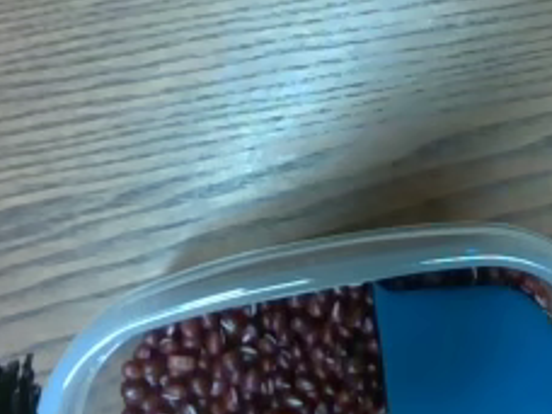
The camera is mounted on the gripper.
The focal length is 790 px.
Camera distance of the surface at (192, 233)?
a: 0.140 meters
b: 0.577 meters
c: 0.284 meters
d: 1.169 meters
=> c
Work out how far the bean tub at (73, 383) is from the camera's viewpoint.
a: 0.329 meters
b: 0.219 meters
=> b
How far from the camera would you say the surface at (219, 204) is?
a: 1.464 meters
b: 0.488 meters
c: 0.845 meters
d: 0.282 meters
=> d
